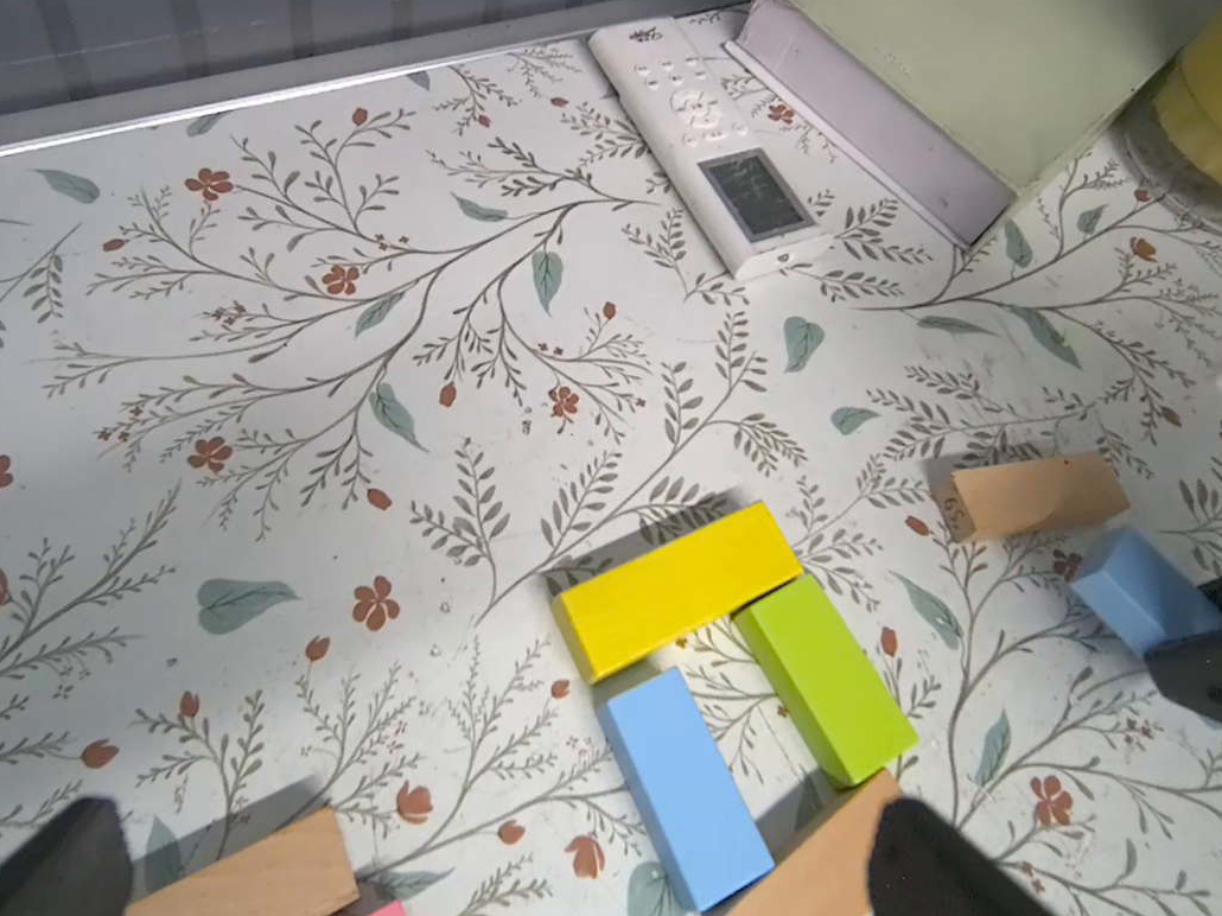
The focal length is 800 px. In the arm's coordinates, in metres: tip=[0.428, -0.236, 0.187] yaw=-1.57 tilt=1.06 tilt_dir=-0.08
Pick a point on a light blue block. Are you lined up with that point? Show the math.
Light blue block: at (1143, 603)
Where the gripper would land if lowered straight down: (406, 904)
Gap right in the image: about 0.245 m
Gap up in the image: about 0.083 m
Image right, in the arm's axes = (cos(yaw), sin(yaw)) = (cos(-1.57), sin(-1.57)) = (0.001, -1.000)
Image up, in the arm's axes = (-sin(yaw), cos(yaw)) = (1.000, 0.001)
Move = gap right * image right + gap up * image up = 0.245 * (0.001, -1.000) + 0.083 * (1.000, 0.001) = (0.083, -0.245) m
Target = tip + move = (0.428, -0.236) + (0.083, -0.245) = (0.511, -0.481) m
Distance to move = sqrt(0.083^2 + (-0.245)^2) = 0.259 m
Lined up (within 0.02 m)? 0.259 >= 0.02, so no
